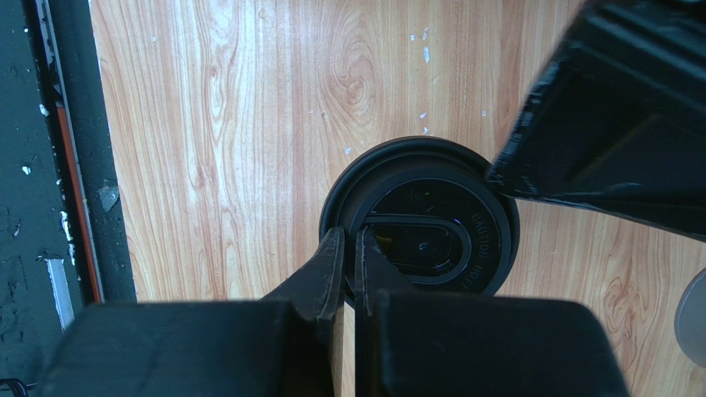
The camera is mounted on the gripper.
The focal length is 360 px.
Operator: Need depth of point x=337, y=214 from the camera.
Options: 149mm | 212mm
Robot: 149mm
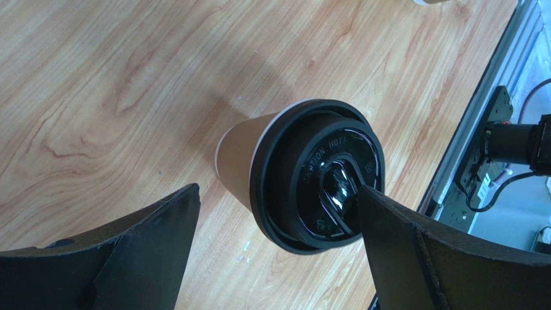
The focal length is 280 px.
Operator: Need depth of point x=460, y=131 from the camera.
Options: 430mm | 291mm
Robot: 430mm
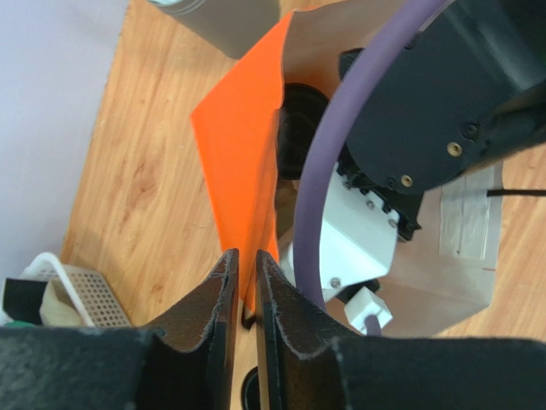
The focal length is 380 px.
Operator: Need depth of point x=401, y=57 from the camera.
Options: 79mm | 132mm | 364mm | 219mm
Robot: 132mm
